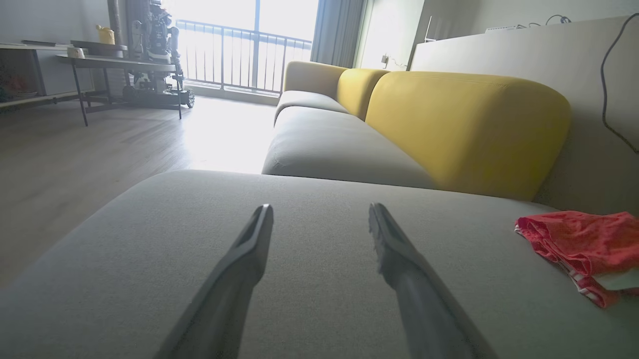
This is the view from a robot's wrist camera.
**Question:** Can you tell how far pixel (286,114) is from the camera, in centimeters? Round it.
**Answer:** 136 cm.

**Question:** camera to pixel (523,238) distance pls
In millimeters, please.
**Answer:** 428 mm.

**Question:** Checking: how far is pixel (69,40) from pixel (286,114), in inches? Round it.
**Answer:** 103 in.

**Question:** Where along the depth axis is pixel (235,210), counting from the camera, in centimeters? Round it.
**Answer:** 38 cm.

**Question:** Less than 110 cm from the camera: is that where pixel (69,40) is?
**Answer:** Nope.

